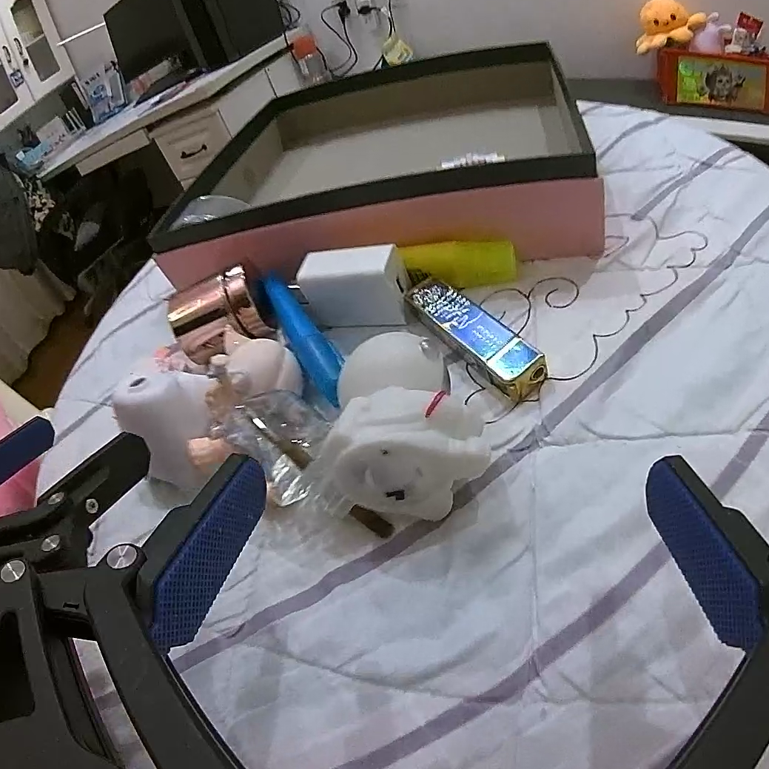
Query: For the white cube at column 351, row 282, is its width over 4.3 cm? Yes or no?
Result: Yes.
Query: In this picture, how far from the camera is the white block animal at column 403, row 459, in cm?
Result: 13.7
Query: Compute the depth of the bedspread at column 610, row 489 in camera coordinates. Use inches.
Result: 5.9
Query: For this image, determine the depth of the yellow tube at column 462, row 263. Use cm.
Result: 22.5
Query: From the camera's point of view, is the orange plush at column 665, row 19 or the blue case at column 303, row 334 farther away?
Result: orange plush
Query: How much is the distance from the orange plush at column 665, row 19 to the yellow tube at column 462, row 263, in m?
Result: 1.105
